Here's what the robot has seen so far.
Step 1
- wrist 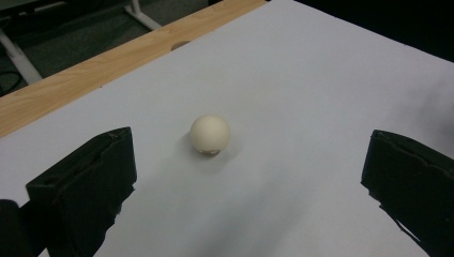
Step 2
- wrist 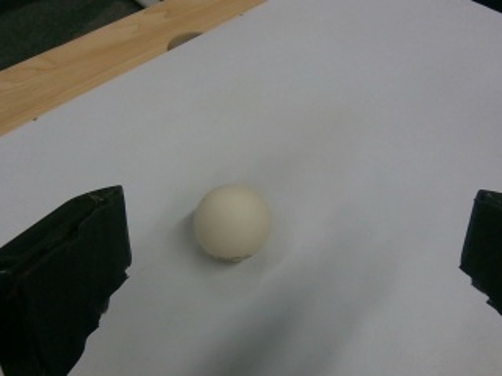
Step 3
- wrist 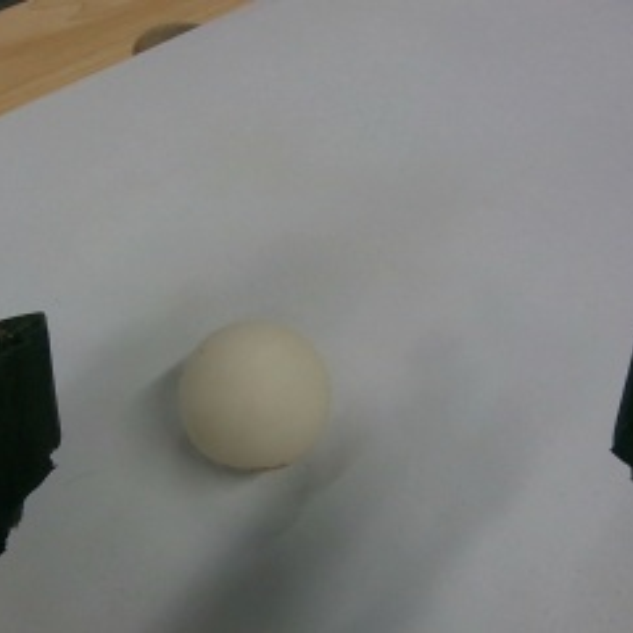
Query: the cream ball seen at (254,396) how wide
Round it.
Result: 4 centimetres.
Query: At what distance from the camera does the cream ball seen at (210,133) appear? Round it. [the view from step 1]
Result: 22 centimetres.
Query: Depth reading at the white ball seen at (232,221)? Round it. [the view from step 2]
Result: 16 centimetres.
